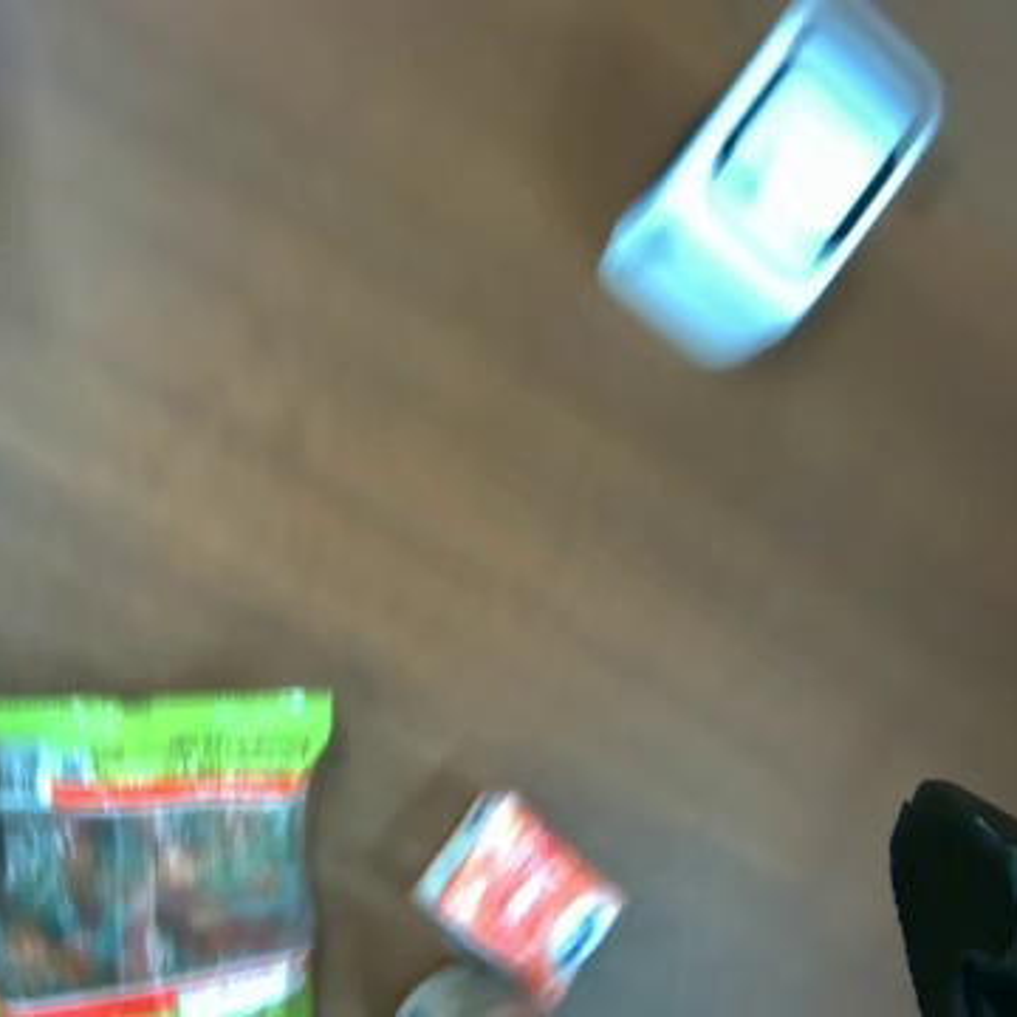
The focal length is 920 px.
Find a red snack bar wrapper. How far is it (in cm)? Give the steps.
Location: (512, 891)
Edge pixels: (450, 839), (594, 950)
Size in pixels = sqrt((594 - 450)**2 + (950 - 839)**2) = 182 px
Real size ~ 7.7 cm
Depth = focal length * real size / size in pixels = 920 * 7.7 / 182 = 38.9 cm
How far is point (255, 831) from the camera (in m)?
0.332
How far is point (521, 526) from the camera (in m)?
0.416
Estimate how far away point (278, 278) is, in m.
0.393
